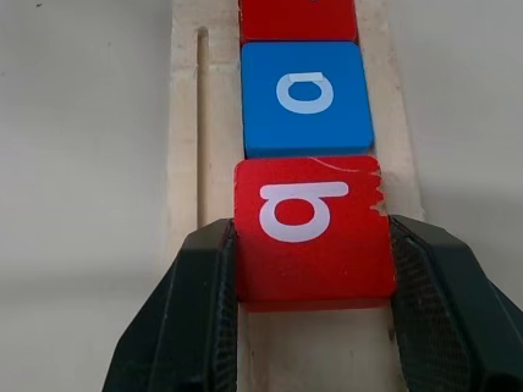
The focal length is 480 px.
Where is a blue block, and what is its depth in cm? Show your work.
Pixel: (307, 108)
Edges: (242, 100), (366, 95)
Span in the image = √((366 - 242)² + (100 - 95)²) = 124 px
True span ≈ 3.1 cm
Depth = focal length · true span / span in the image = 480 · 3.1 / 124 = 12.0 cm
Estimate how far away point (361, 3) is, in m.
0.139
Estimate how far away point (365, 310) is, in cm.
10.6
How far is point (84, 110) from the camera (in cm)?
12.6
